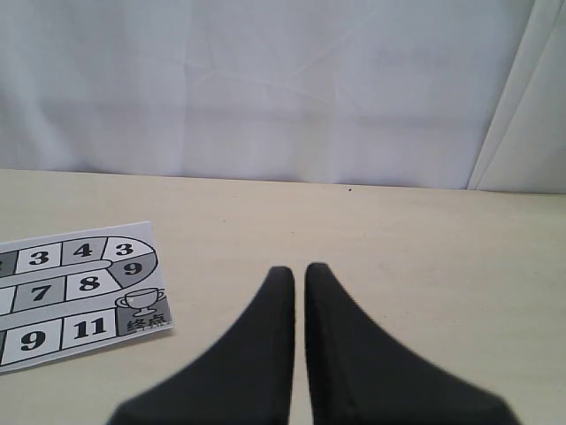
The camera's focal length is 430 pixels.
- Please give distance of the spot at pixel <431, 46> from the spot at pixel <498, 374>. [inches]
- approximately 16.9 inches
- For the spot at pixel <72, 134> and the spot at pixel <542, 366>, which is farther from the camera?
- the spot at pixel <72, 134>
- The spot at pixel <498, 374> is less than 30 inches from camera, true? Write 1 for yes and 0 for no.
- 1
